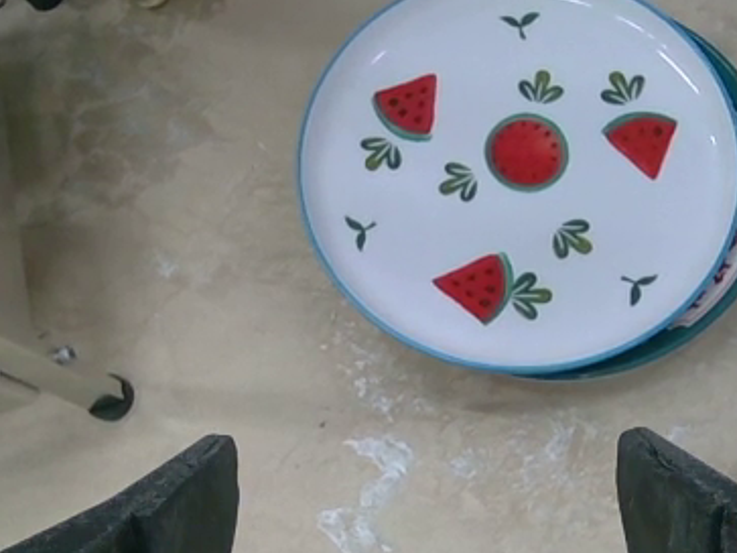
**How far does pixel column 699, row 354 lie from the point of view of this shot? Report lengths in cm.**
35.6 cm.

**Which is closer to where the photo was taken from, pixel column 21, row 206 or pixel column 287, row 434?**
Pixel column 287, row 434.

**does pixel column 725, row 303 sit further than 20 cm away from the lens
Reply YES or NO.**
YES.

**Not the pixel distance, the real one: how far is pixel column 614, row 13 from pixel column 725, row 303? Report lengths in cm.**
15.6 cm.

